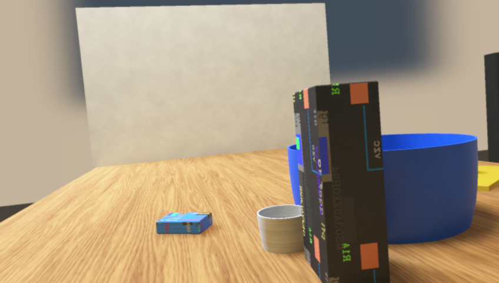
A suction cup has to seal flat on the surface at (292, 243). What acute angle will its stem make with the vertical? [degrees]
83°
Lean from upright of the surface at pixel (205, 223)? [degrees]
0°
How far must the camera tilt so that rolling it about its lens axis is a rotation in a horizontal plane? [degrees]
86°
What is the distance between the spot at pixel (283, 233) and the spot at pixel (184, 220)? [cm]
14.1 centimeters
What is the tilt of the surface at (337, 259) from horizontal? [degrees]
90°
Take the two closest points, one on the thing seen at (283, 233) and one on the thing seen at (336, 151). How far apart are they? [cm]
1.5 centimeters
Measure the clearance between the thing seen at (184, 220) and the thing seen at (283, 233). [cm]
8.4 centimeters
